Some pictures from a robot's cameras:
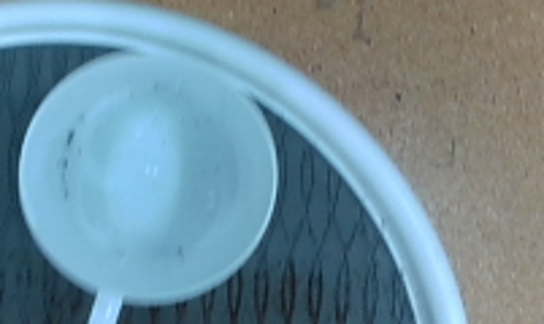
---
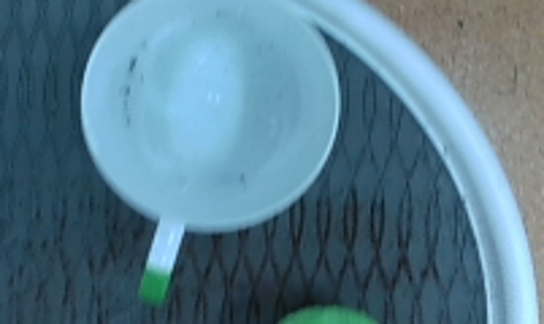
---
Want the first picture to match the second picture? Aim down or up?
down
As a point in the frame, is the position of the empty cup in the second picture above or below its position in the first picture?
above
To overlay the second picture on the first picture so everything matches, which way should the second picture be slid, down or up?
down
